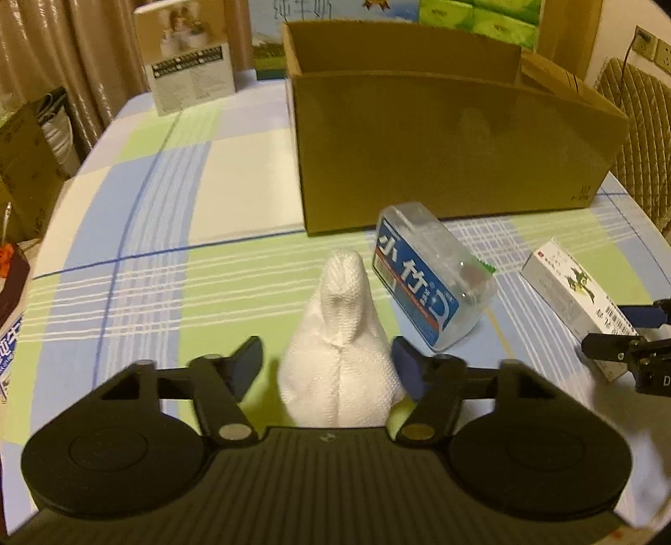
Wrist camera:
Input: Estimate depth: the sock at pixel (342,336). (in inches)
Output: 4.8 inches.
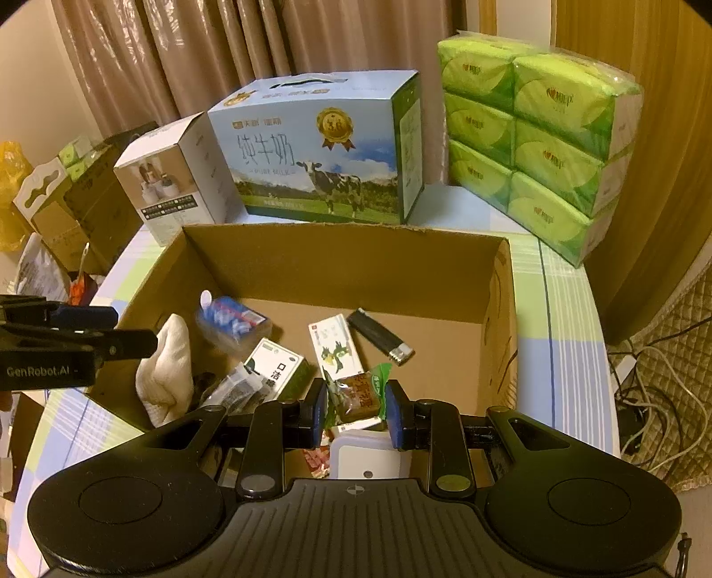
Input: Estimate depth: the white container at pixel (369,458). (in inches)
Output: 9.4 inches.
